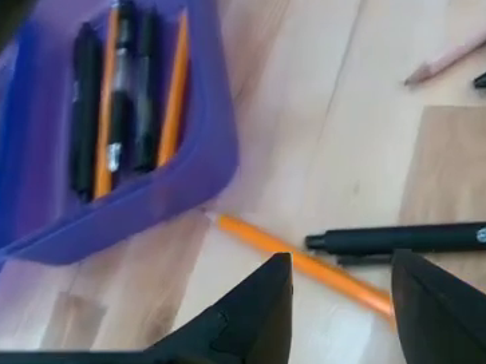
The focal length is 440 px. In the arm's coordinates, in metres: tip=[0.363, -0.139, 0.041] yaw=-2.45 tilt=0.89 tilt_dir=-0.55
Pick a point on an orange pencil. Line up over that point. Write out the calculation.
Orange pencil: at (304, 270)
Spot straight below the gripper: (392, 313)
Error right in the picture ≈ -0.032 m
Error up in the picture ≈ 0.020 m
Picture right, in the arm's axes = (cos(yaw), sin(yaw)) = (cos(-2.45), sin(-2.45)) = (-0.770, -0.638)
Picture up, in the arm's axes = (-sin(yaw), cos(yaw)) = (0.638, -0.770)
Move = error right * picture right + error up * picture up = -0.032 * (-0.770, -0.638) + 0.020 * (0.638, -0.770) = (0.037, 0.005) m
Target = tip + move = (0.363, -0.139) + (0.037, 0.005) = (0.400, -0.134) m
Length of the move = sqrt(0.037^2 + 0.005^2) = 0.037 m
Lined up already (within 0.02 m)? 0.037 >= 0.02, so no
